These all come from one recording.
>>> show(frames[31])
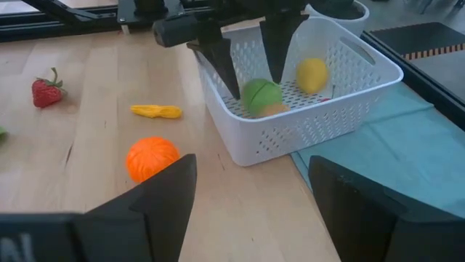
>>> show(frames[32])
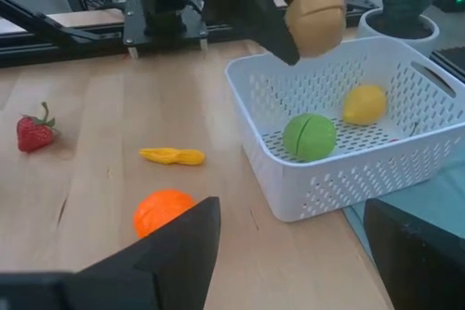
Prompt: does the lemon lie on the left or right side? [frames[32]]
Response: Right

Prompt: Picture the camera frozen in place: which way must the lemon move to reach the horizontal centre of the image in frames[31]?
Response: Left

